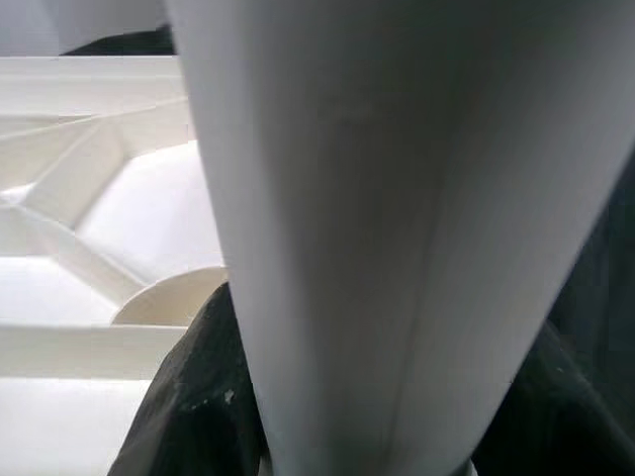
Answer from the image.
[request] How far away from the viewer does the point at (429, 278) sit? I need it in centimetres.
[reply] 5.2cm
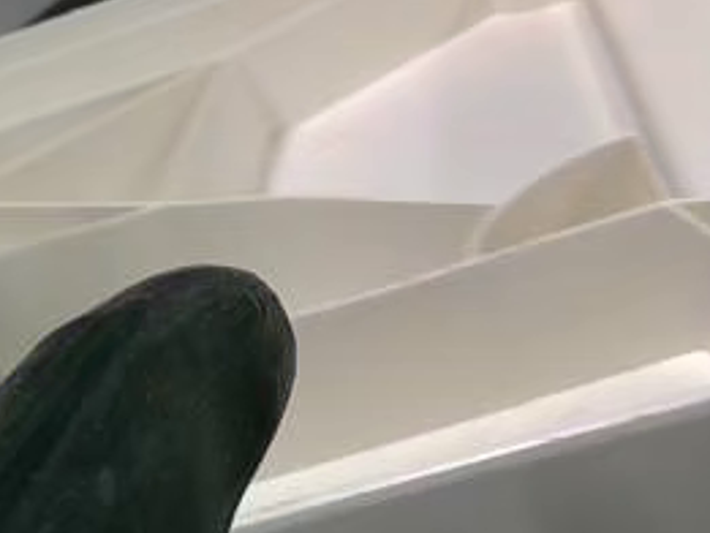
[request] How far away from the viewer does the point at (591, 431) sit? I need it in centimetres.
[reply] 16.8cm
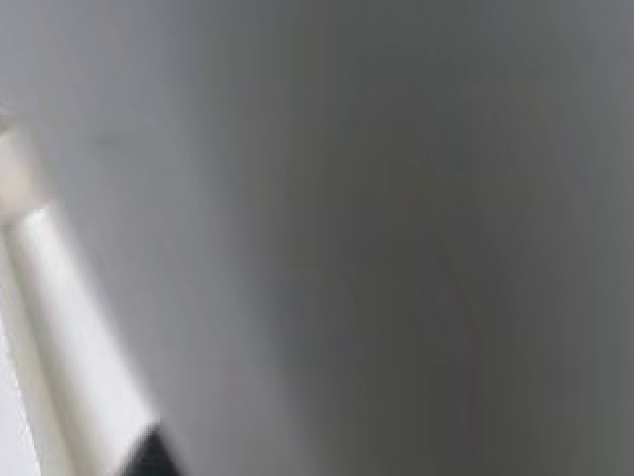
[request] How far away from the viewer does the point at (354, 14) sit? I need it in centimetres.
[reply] 4.2cm
